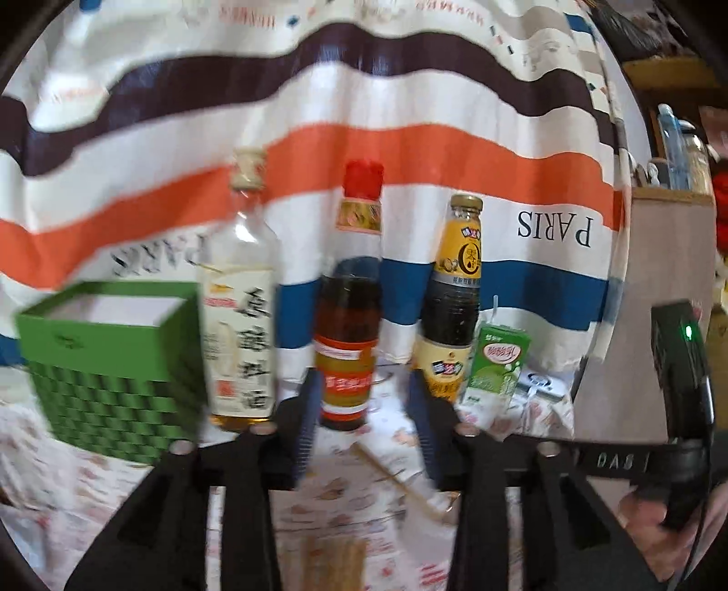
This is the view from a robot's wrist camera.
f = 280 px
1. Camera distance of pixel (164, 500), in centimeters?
Close to 4.6cm.
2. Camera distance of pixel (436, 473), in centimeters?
Close to 6.2cm.
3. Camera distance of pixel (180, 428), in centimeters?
Close to 15.9cm.
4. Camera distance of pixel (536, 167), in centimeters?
Close to 27.6cm.
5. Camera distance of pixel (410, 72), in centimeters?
Close to 21.1cm.
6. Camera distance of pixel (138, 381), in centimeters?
Close to 13.9cm.
